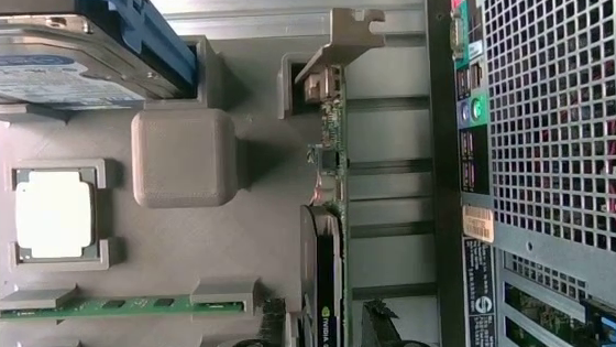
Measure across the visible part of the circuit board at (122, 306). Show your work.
Actual span: about 13.4 cm
Endpoints: (2, 311), (239, 302)
Span in the image = sqrt((239 - 2)^2 + (311 - 302)^2) = 237 px
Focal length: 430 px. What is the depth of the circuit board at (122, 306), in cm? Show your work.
Distance = focal length * actual span / span in the image = 430 * 13.4 / 237 = 24.3 cm
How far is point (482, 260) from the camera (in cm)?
25.8
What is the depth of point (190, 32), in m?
0.268
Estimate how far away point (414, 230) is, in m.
0.275
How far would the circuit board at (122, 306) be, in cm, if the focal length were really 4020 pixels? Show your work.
Distance = focal length * actual span / span in the image = 4020 * 13.4 / 237 = 227.3 cm
